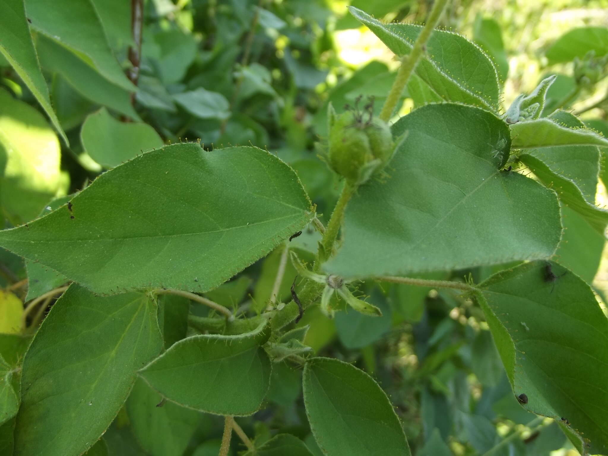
Q: What's the distance to the spot at (539, 234) from the camera position in mm? A rough figure will do.
A: About 114 mm from the camera.
Q: What depth does the camera see the spot at (426, 221) at in mm? A rough figure will do.
A: About 109 mm from the camera.
Q: The green seed capsule: less than 50 mm from camera? Return a boolean.
A: False
